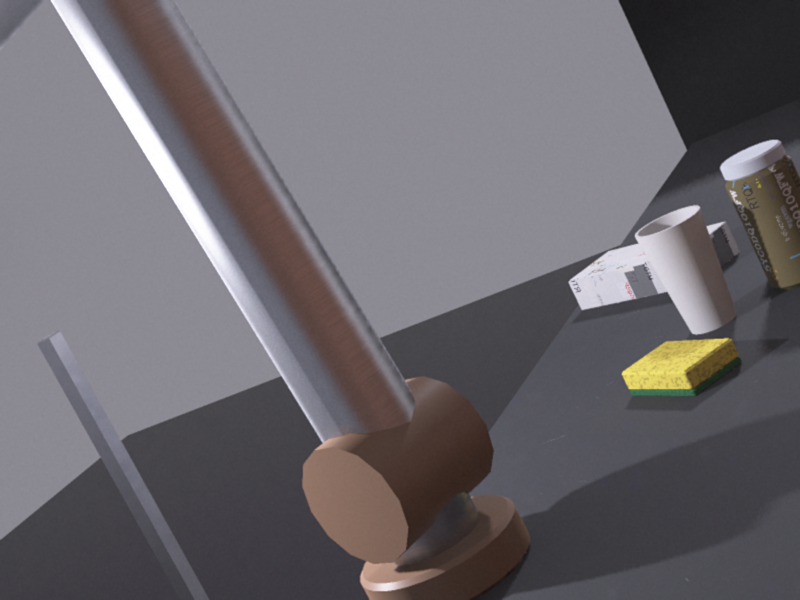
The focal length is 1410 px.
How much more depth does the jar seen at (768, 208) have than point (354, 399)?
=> 31 centimetres
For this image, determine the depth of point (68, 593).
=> 513 centimetres
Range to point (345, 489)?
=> 103 centimetres
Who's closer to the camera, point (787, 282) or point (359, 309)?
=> point (359, 309)
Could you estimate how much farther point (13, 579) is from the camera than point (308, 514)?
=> 111 centimetres
